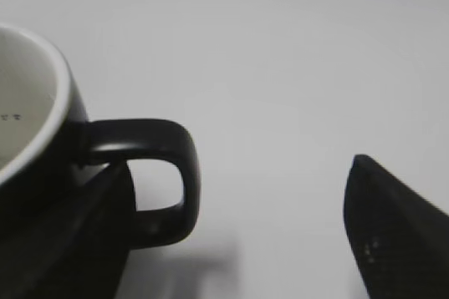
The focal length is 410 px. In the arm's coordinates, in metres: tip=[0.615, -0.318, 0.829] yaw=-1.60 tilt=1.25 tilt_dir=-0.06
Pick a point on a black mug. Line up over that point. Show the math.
Black mug: pixel (28, 171)
Spot straight below the gripper: (229, 279)
Error right in the image ≈ -0.046 m
Error up in the image ≈ -0.018 m, ignoring height (the point only appears above the landing spot because of the viewpoint)
Image right, in the arm's axes = (cos(yaw), sin(yaw)) = (cos(-1.60), sin(-1.60)) = (-0.029, -1.000)
Image up, in the arm's axes = (-sin(yaw), cos(yaw)) = (1.000, -0.029)
Move = error right × image right + error up × image up = -0.046 × (-0.029, -1.000) + (-0.018) × (1.000, -0.029) = (-0.017, 0.047) m
Target = tip + move = (0.615, -0.318) + (-0.017, 0.047) = (0.598, -0.271) m
Distance to move = √((-0.017)² + 0.047²) = 0.050 m
Lined up to begin with (within 0.02 m)? 0.050 ≥ 0.02, so no
